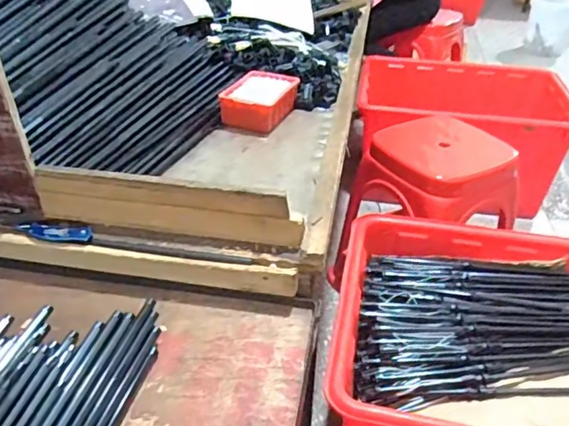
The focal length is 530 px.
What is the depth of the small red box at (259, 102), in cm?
93.2
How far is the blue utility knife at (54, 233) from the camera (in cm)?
63.6
